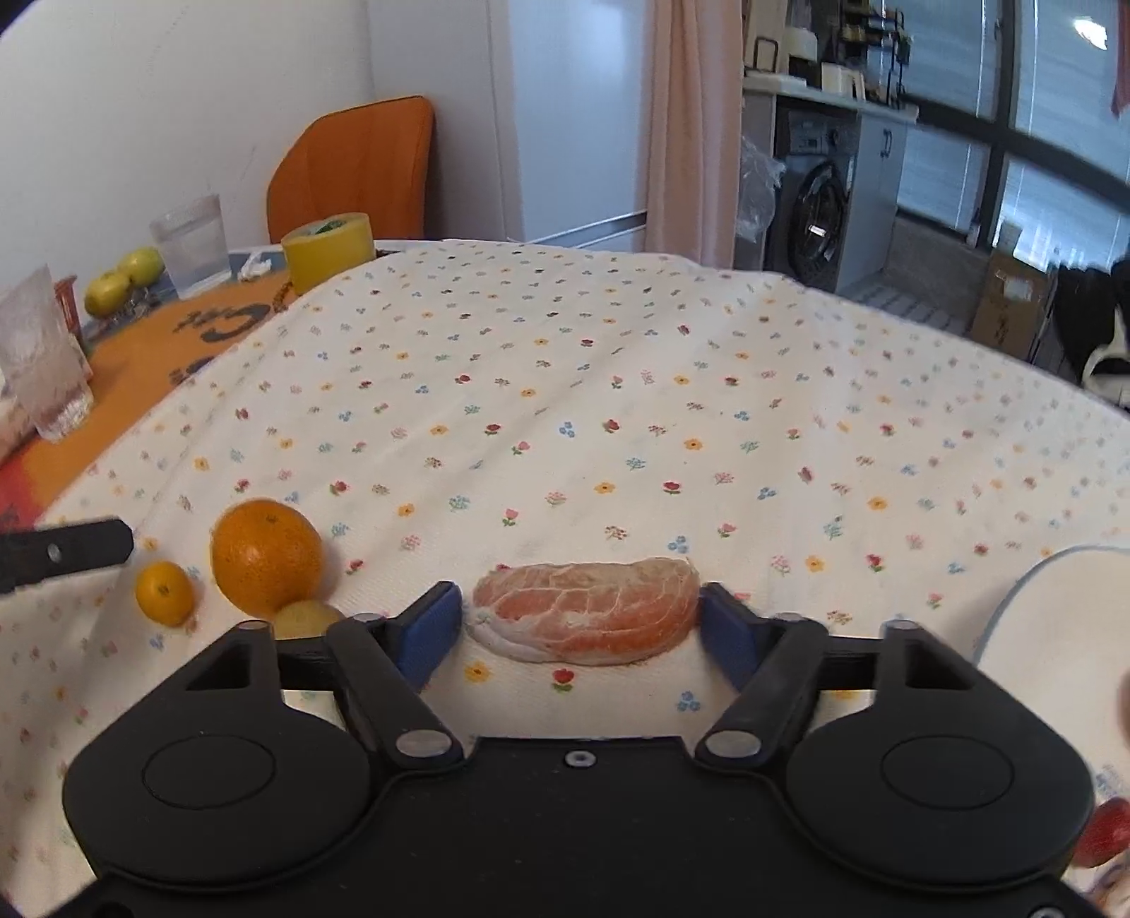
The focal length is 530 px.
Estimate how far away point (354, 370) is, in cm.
28.1
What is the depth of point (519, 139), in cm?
74.5
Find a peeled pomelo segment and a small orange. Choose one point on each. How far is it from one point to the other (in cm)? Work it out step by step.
Peeled pomelo segment: at (539, 613), depth ≈ 12.9 cm
Small orange: at (162, 587), depth ≈ 14.5 cm
Offset in the image plane ≈ 14.5 cm
Depth offset = 14.5 - 12.9 = 1.6 cm
Total distance = sqrt(offset in the image plane^2 + depth offset^2) = sqrt(14.5^2 + 1.6^2) = 14.6 cm
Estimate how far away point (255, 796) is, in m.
0.041
